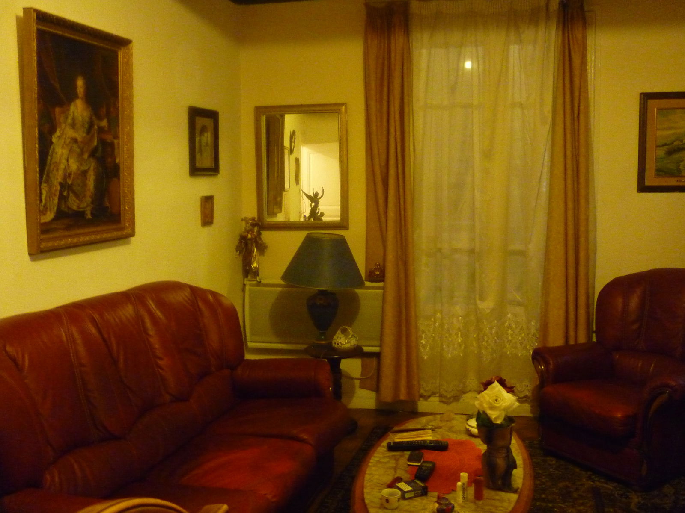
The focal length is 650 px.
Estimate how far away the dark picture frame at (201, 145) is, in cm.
354.5
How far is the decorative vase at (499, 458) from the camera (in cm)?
214.1
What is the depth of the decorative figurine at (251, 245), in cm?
403.3
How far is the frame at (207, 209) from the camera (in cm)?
360.2
